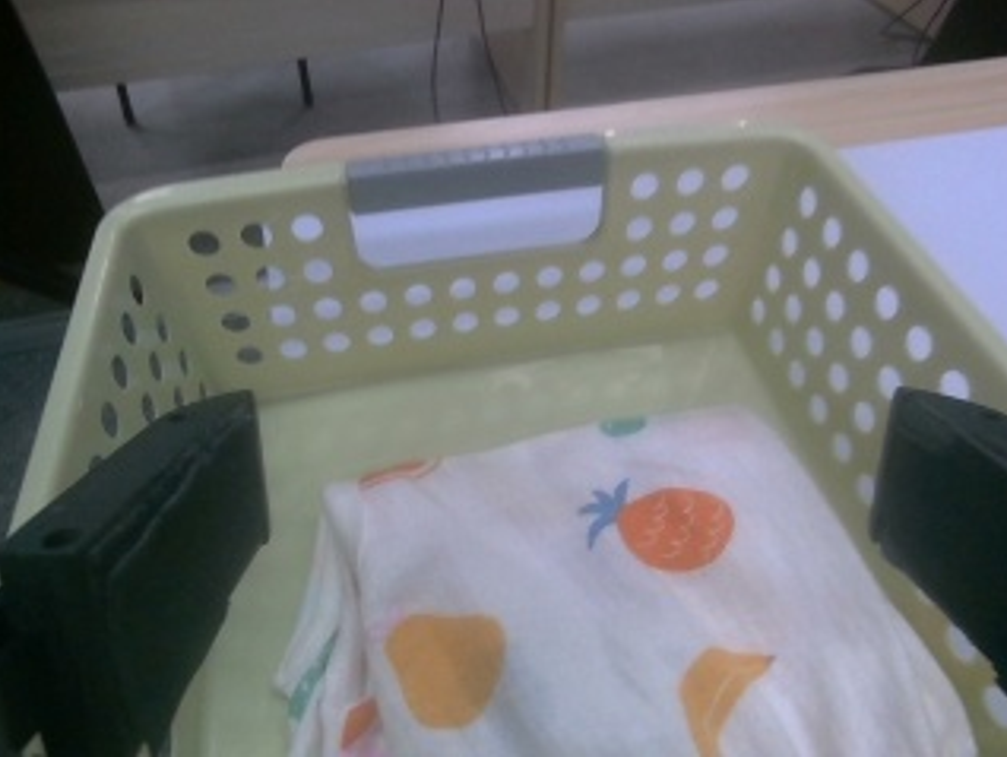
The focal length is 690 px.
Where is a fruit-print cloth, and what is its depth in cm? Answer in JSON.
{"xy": [596, 593], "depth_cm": 17.9}
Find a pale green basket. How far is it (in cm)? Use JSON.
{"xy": [752, 292], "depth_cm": 24.8}
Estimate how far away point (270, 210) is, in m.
0.198
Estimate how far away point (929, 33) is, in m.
1.698
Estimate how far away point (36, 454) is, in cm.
13.7
